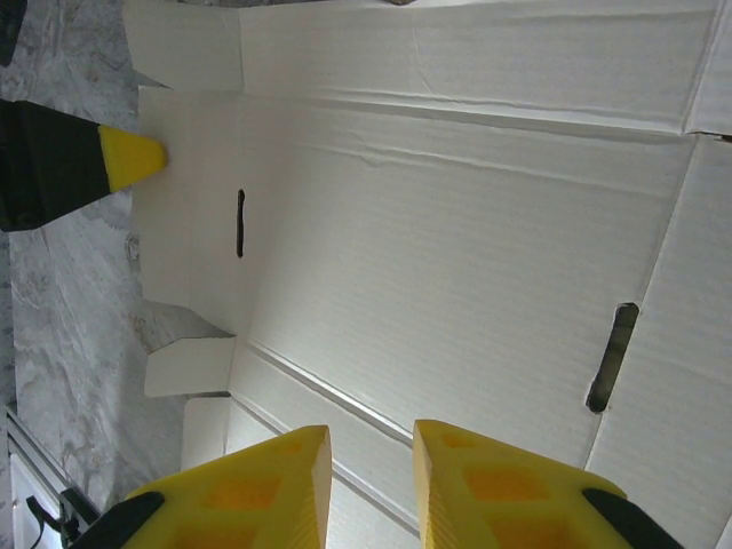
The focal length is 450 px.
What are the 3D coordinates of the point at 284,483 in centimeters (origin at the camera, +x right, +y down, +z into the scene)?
(-1.3, 3.2, 6.7)

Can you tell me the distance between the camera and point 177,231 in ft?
1.002

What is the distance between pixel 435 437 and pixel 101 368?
41.7cm

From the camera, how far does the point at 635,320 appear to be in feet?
0.476

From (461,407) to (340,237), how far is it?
3.78 inches

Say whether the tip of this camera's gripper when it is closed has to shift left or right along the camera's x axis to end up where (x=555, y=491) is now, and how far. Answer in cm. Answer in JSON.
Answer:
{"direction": "right", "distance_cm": 2.6}

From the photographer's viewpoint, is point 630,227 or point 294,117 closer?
point 630,227

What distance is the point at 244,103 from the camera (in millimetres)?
252

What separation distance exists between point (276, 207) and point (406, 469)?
148mm

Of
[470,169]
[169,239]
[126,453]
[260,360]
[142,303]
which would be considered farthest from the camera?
[126,453]

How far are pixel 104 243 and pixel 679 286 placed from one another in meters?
0.402

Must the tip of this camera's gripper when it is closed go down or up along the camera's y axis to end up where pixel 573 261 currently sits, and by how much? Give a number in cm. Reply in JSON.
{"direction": "up", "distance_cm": 4.0}

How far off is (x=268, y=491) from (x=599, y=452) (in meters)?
0.133

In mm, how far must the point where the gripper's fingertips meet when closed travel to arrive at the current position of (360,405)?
130

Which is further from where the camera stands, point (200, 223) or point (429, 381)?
point (200, 223)

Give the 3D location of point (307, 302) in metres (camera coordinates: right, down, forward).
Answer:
(-0.032, 0.015, 0.236)

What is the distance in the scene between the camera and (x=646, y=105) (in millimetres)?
138

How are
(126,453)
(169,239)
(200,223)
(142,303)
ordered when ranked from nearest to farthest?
(200,223) → (169,239) → (142,303) → (126,453)

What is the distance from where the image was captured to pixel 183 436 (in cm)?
32.2

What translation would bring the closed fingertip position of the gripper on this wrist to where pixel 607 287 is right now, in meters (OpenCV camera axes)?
(0.080, -0.031, 0.056)

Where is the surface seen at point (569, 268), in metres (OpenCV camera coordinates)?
(0.071, -0.002, 0.156)

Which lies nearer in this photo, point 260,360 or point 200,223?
point 260,360

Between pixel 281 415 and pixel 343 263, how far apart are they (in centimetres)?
10.2

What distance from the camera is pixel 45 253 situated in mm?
466

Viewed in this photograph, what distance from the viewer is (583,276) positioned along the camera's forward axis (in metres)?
0.153

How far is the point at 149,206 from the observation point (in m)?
0.313

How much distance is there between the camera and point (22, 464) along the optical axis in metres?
0.590
